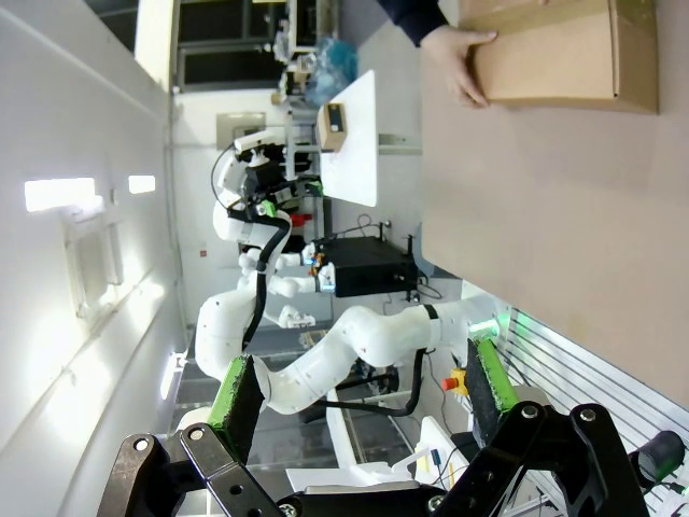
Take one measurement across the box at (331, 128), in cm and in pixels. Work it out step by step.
True span ≈ 25.0 cm
Edges: (331, 103), (331, 151)
Apparent span = 151 − 103 = 48 px
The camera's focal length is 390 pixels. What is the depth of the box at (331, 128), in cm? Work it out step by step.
Distance = focal length × true span / apparent span = 390 × 25.0 / 48 = 203.1 cm
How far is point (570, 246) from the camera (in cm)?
54.8
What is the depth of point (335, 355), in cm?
95.4
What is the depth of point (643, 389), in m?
0.522
